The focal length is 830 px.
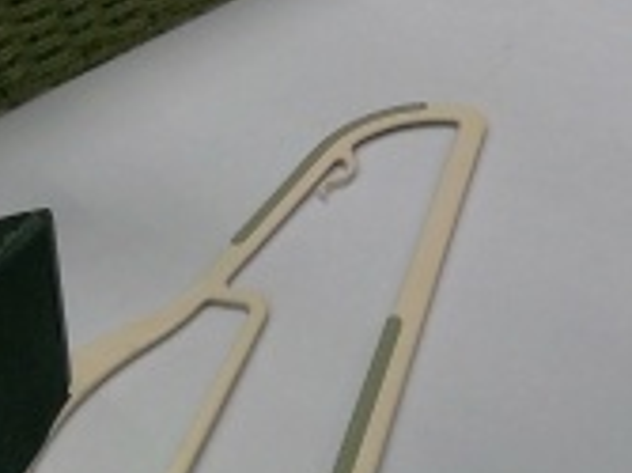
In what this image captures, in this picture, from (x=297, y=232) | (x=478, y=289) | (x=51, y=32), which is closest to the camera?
(x=478, y=289)

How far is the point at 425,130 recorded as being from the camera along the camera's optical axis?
38.0cm

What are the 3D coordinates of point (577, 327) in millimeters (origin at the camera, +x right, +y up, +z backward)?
(90, -31, -281)

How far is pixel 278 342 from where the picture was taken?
295 millimetres

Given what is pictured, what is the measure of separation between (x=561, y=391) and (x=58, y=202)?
0.235m

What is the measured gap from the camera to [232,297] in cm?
31.2

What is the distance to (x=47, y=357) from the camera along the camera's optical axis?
0.294 feet

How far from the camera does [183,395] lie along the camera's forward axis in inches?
11.16

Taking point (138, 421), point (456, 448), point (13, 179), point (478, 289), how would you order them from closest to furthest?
1. point (456, 448)
2. point (138, 421)
3. point (478, 289)
4. point (13, 179)

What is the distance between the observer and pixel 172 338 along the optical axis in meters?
0.304

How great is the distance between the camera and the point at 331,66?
0.433 meters

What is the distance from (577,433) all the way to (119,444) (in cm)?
14.5

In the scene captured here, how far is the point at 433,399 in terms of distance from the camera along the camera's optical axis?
268 mm

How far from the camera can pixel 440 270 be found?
1.017ft

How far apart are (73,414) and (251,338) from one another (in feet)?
0.212

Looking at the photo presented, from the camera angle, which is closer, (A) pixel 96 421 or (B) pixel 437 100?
(A) pixel 96 421

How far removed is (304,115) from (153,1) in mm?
136

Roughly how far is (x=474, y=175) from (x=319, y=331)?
0.342 ft

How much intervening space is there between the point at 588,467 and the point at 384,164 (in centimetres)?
16.6

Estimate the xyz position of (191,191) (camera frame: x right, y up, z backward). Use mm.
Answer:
(-55, 21, -369)

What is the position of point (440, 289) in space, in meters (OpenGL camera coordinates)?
(0.046, -0.019, -0.303)

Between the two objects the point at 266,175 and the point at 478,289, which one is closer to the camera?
the point at 478,289

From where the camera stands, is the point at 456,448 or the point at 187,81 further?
the point at 187,81
